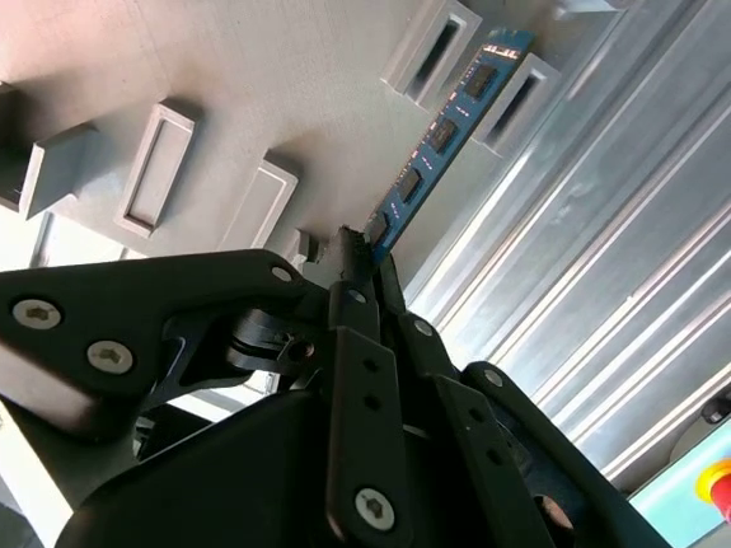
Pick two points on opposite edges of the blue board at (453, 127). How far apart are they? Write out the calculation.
Real span ≈ 7.4 cm
Endpoints: (373, 252), (515, 31)
Span in pixels = √((515 - 373)² + (252 - 31)²) = 263 px
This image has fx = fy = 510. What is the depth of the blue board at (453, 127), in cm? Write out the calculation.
Depth = focal length · real span / span in pixels = 510 · 7.4 / 263 = 14.3 cm
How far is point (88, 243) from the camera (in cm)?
24.9
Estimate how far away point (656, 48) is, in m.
0.201
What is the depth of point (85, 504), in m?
0.060
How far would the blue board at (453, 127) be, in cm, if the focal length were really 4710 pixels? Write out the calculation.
Depth = focal length · real span / span in pixels = 4710 · 7.4 / 263 = 132.5 cm
